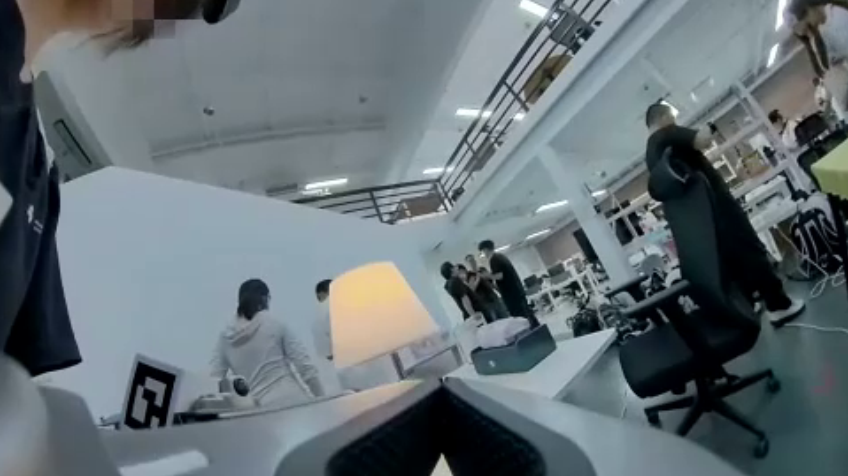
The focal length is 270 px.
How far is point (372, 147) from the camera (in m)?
6.560
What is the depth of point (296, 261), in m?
2.133
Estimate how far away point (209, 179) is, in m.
4.764
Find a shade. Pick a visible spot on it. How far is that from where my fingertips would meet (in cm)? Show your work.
Where the fingertips would meet: pixel (435, 370), depth ≈ 10.7 cm
Shade: pixel (379, 315), depth ≈ 42.3 cm
Ahead = object depth - fingertip depth = 42.3 - 10.7 = 31.6 cm
Right of the fingertips ≈ -11.2 cm
Down from the fingertips ≈ 6.3 cm
Total distance = √(ahead² + right² + down²) = √(31.6² + (-11.2)² + 6.3²) = 34.1 cm
